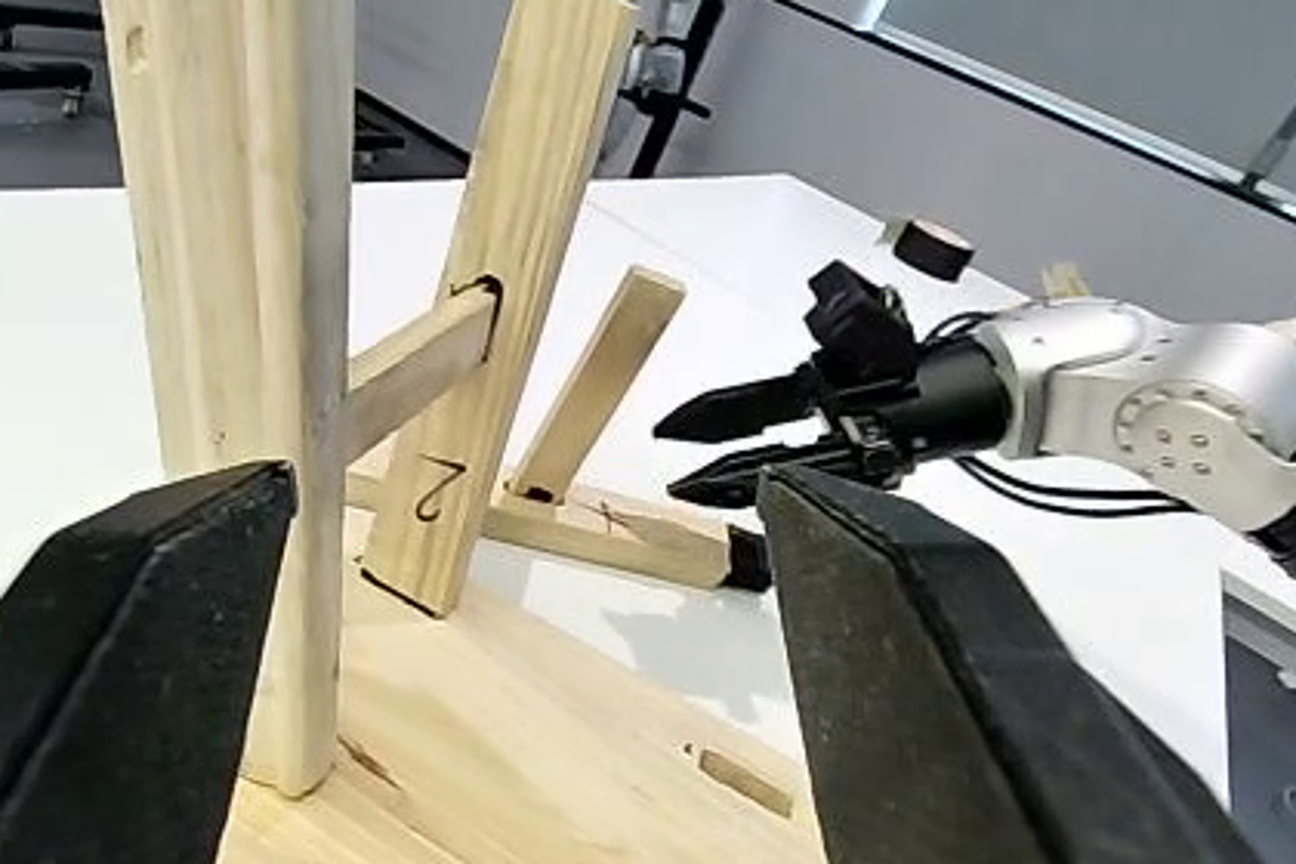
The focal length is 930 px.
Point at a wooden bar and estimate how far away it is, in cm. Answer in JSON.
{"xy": [229, 29], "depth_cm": 14.0}
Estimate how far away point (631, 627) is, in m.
0.414
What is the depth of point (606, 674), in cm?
34.7
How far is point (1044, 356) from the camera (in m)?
0.376
